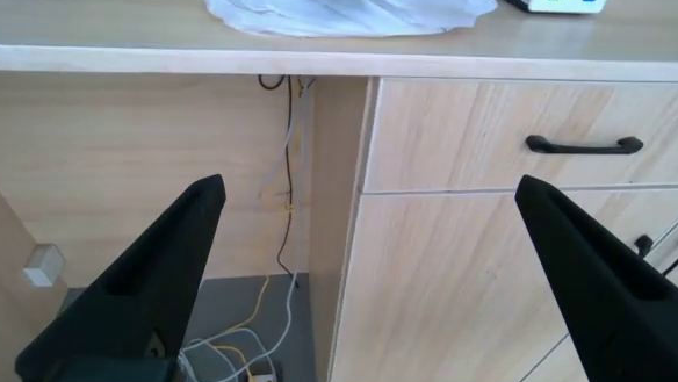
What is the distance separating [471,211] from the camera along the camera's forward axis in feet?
1.43

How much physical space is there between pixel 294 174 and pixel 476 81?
72.4 centimetres

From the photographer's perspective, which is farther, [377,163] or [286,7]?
[377,163]

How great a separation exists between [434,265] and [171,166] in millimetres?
726

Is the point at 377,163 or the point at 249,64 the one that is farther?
the point at 377,163

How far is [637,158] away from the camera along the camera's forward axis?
1.331 ft

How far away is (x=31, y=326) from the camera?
104.4 centimetres

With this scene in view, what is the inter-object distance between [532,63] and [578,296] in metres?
0.27

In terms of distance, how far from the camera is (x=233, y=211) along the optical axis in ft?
3.57

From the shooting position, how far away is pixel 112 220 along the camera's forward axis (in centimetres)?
105.9

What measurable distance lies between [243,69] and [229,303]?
3.466 feet

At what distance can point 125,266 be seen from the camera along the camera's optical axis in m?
0.09

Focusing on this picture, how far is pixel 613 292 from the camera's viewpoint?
84mm

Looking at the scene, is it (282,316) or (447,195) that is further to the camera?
(282,316)

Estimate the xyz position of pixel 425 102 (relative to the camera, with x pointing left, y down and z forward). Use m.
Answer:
(-0.075, -0.076, 0.331)

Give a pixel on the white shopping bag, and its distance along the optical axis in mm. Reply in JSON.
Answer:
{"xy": [346, 7], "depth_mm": 290}

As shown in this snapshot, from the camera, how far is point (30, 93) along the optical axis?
801 mm

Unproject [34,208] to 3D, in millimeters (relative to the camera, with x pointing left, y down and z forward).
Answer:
(785, 45, 1004)
